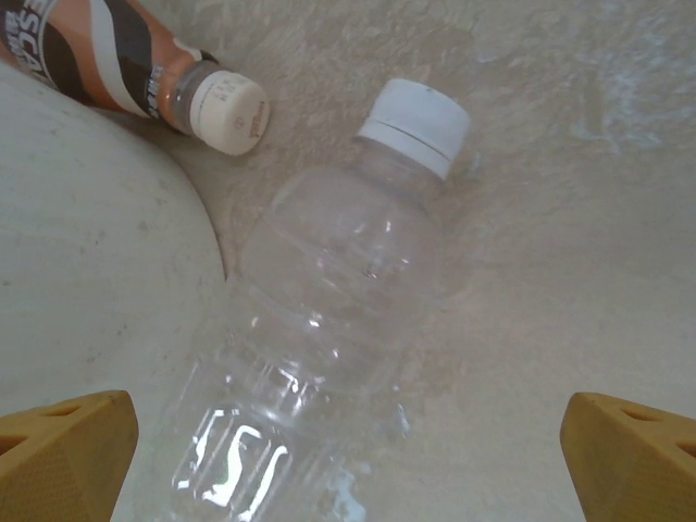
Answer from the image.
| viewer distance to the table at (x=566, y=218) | 15 centimeters |
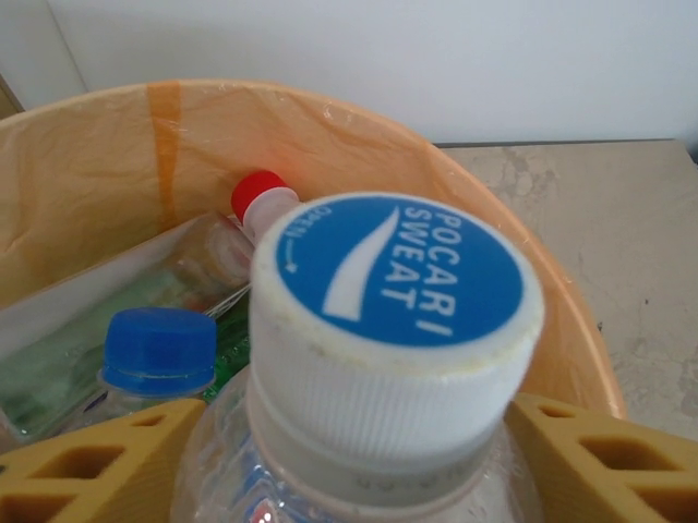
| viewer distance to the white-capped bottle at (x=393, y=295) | 6 centimeters |
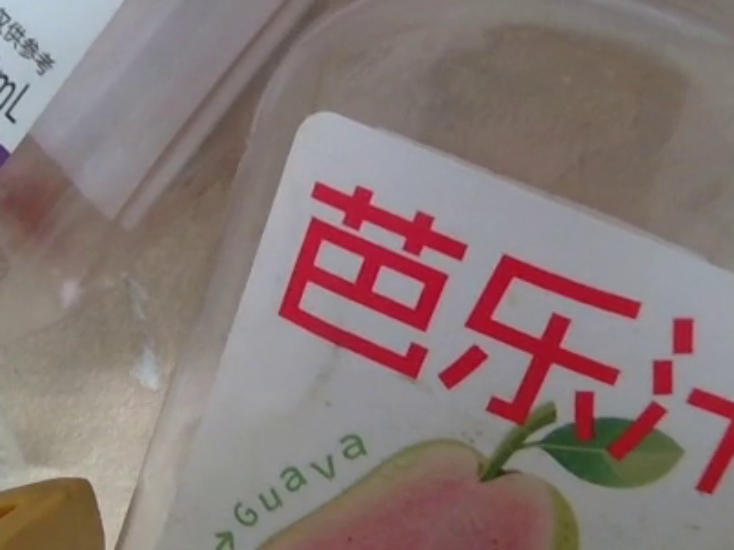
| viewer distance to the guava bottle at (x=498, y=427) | 6 centimeters |
